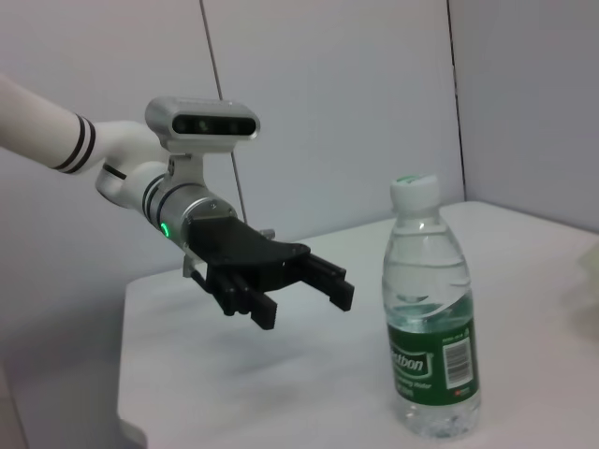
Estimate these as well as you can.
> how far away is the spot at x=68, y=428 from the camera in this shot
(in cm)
88.6 cm
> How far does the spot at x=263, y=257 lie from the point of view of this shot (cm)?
43.1 cm
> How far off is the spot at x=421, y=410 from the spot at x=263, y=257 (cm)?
15.6 cm
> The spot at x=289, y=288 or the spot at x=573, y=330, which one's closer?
the spot at x=573, y=330
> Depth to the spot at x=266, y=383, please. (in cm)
51.0 cm
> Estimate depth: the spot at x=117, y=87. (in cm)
80.7 cm
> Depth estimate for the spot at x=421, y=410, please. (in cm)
38.5 cm
